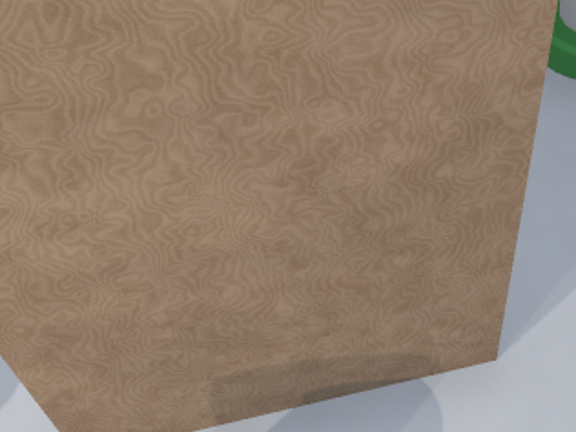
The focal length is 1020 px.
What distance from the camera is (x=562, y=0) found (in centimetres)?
73.7

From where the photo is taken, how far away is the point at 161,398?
596 millimetres

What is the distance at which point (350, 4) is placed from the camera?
0.35 metres

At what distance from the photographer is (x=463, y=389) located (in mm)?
643
